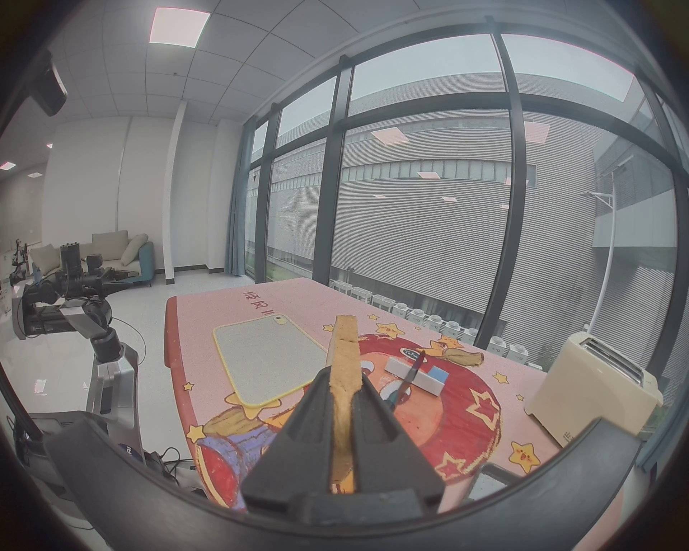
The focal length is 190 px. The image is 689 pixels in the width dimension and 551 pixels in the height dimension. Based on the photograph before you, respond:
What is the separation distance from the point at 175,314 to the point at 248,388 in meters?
0.360

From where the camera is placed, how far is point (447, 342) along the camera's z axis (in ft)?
1.513

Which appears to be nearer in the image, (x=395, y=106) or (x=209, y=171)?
(x=395, y=106)

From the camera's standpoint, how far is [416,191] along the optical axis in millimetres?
1224

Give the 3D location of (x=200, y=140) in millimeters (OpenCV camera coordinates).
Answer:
(-2632, -2492, 2450)

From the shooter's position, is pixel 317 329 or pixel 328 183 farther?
pixel 328 183

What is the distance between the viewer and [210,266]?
10.013 ft

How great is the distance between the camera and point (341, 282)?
1823mm

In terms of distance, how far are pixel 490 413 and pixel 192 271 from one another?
13.925 feet

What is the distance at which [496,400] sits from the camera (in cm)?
25.2

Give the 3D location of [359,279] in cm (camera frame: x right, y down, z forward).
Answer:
(14.6, 3.8, 167.4)

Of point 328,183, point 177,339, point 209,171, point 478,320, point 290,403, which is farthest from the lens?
point 209,171

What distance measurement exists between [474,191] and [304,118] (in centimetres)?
216.7

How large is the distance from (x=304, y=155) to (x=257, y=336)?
2240 mm

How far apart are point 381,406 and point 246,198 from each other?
11.883ft

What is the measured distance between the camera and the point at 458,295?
1112 mm

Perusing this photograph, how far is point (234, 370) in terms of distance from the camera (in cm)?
28.8

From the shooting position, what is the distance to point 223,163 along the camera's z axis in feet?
8.820

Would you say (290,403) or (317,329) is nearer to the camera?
(290,403)

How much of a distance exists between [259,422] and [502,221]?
1.368 meters

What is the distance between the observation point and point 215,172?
2.665 m

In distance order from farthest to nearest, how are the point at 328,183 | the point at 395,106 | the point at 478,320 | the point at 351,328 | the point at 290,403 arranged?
the point at 328,183 > the point at 395,106 > the point at 478,320 > the point at 290,403 > the point at 351,328

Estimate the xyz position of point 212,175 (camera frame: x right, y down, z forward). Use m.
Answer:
(-2.302, -1.767, 2.653)
